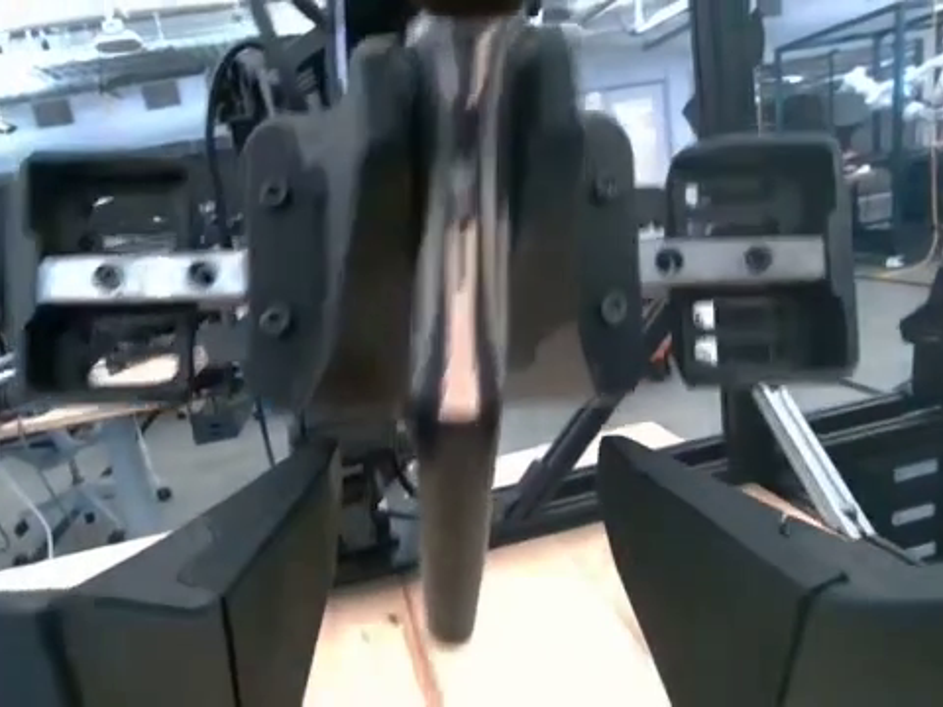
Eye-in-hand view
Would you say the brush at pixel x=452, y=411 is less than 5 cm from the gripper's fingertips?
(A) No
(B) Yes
(B)
